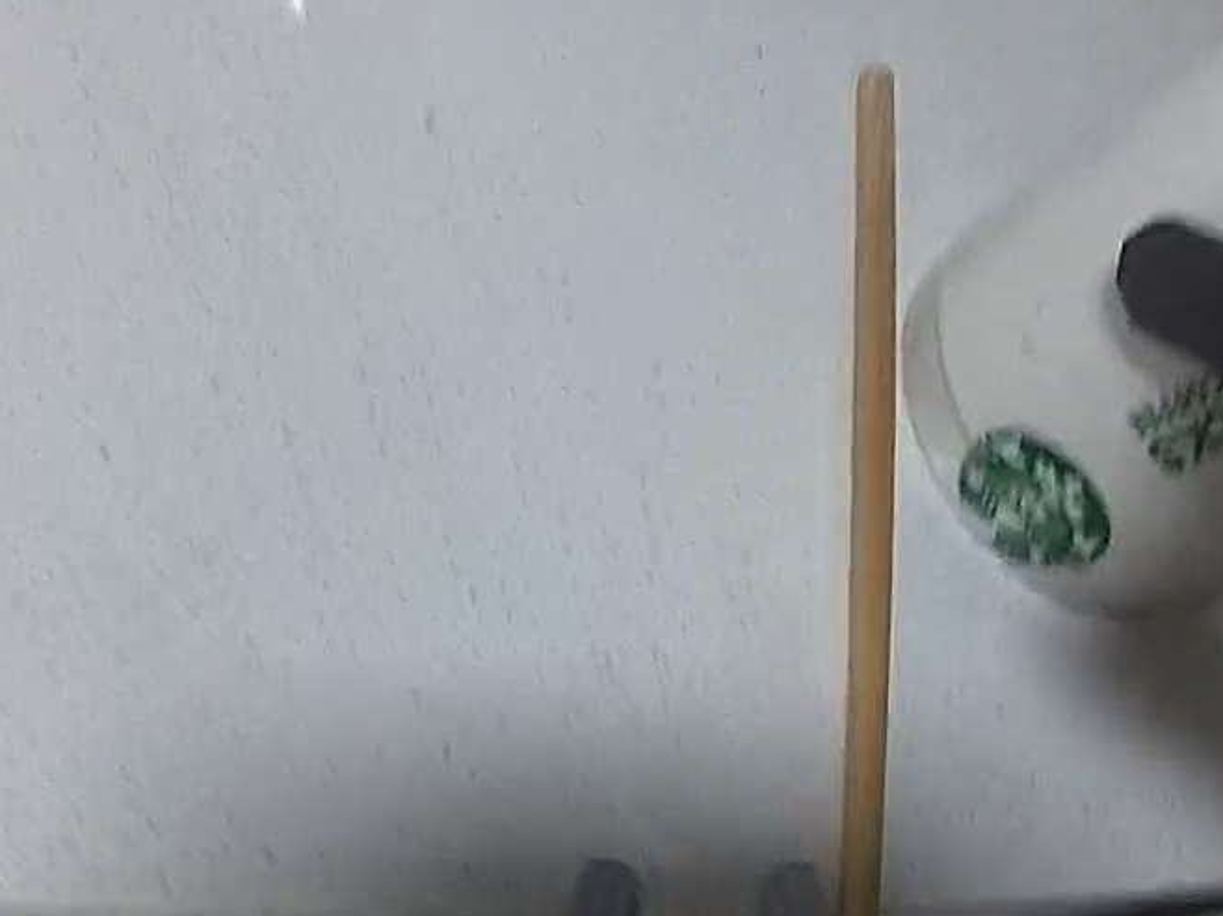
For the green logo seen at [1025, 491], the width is 31 millimeters.
